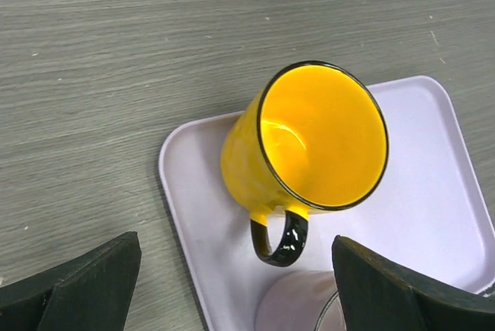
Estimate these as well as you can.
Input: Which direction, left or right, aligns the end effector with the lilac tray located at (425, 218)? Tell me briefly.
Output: Confirmed: right.
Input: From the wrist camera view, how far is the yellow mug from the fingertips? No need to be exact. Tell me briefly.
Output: The gap is 14 cm.
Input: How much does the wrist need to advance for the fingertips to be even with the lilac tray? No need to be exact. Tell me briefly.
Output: The lilac tray is 11 cm ahead.
